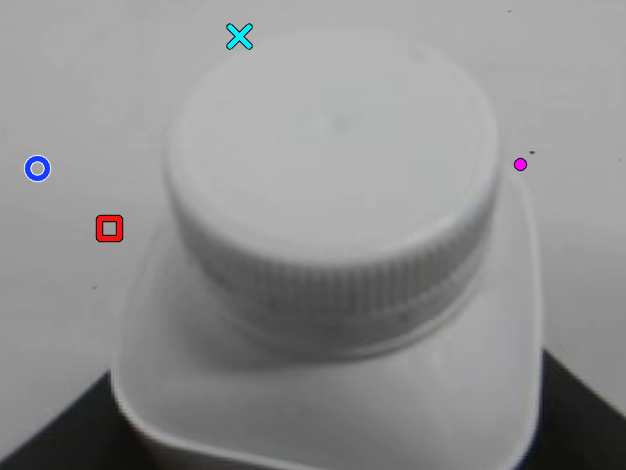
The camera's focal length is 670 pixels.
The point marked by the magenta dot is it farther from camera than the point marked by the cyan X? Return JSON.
{"result": false}
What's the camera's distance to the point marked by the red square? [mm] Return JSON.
{"result_mm": 193}
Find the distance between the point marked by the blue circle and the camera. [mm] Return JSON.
{"result_mm": 205}
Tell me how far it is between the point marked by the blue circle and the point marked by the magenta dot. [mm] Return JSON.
{"result_mm": 145}
